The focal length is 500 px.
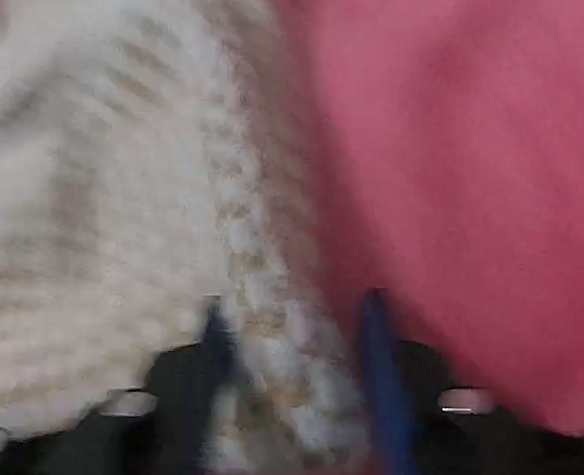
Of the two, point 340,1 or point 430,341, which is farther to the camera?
point 340,1

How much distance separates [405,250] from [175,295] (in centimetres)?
7.1

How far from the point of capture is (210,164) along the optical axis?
0.153 meters

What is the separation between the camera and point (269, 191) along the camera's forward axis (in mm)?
136

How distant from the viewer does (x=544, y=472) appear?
64mm

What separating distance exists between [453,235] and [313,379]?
0.052 metres

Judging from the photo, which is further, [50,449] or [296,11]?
[296,11]

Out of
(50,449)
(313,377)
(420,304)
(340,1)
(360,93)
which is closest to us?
(50,449)

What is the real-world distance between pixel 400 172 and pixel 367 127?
2.0cm

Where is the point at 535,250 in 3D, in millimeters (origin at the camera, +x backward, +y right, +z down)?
(-114, 59, 4)

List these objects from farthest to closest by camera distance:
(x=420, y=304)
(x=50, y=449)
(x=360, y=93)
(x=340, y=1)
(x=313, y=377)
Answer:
(x=340, y=1) > (x=360, y=93) > (x=420, y=304) > (x=313, y=377) > (x=50, y=449)

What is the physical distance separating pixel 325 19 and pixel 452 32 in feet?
0.193

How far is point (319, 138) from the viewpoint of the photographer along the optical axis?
15.8 cm

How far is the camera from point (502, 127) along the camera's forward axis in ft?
0.416

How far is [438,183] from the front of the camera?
0.434 ft

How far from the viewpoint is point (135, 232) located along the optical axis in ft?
0.571

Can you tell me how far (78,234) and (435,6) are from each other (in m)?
0.162

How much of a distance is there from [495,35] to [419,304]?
85 millimetres

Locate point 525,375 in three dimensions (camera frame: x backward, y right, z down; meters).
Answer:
(-0.112, 0.057, 0.035)

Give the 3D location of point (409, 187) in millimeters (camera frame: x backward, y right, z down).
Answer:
(-136, 32, -14)

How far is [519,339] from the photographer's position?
0.370 feet

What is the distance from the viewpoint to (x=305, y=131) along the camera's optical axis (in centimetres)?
15.7

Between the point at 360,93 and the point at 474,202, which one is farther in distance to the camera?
the point at 360,93
